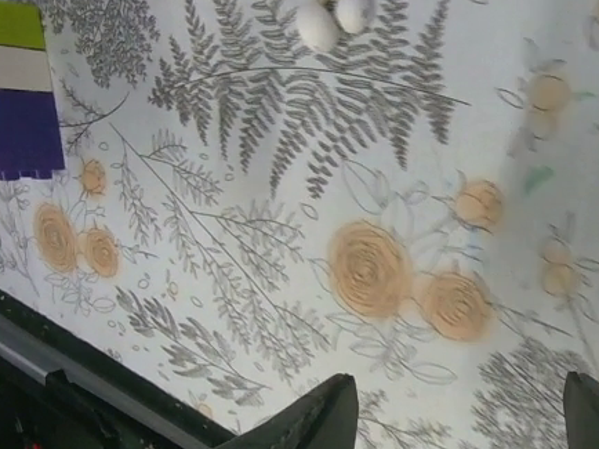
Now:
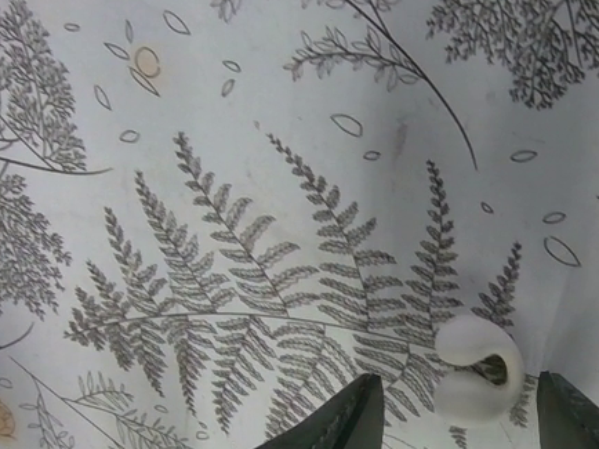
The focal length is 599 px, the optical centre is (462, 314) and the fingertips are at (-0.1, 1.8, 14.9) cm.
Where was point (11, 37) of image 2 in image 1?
out of view
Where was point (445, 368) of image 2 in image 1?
[395, 99]
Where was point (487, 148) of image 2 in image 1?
out of view
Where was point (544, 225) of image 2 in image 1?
out of view
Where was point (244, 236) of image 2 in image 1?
[273, 4]
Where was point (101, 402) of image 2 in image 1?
[165, 156]
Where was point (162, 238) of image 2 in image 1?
[219, 11]
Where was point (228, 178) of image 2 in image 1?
out of view
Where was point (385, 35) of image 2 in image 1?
out of view
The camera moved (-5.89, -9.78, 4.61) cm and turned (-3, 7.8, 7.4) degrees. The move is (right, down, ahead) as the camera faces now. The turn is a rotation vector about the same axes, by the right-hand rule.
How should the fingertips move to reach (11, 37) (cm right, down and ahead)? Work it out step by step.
In image 1: out of view, so can't triangulate
Estimated depth ~ 16.4 cm
Right of the camera ~ -12.5 cm
Down from the camera ~ -7.7 cm
From the fingertips = (right, down, depth) - fingertips = (-12.5, -7.7, 16.4) - (-0.1, 1.8, 14.9) = (-12.4, -9.5, 1.5) cm
Between the fingers? no
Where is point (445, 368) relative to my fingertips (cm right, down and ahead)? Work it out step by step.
In image 1: (395, 99)
Lens distortion: small
With the camera's turn undone = (395, 99) rotated by (3, -7.8, -7.4) degrees = (278, 73)
Disparity in y = 73 - 368 = -295 px
Pixels from centre = 73 - 314 = -241 px
Depth = (focal length * move down - pixels from centre * move ahead) / disparity = (599 * (-9.78) - (-241) * 4.61) / (-295) = (-5858.22 - (-1111.01)) / (-295) = -4747.21 / (-295) = 16.1 cm
Right of the camera = (x - centre x) * depth / focal length = (445 - 462) * 16.1 / 599 = -0.5 cm
Down from the camera = (y - centre y) * depth / focal length = (368 - 314) * 16.1 / 599 = 1.5 cm
From the fingertips = (right, down, depth) - fingertips = (-0.5, 1.5, 16.1) - (-0.1, 1.8, 14.9) = (-0.4, -0.3, 1.2) cm
Between the fingers? maybe
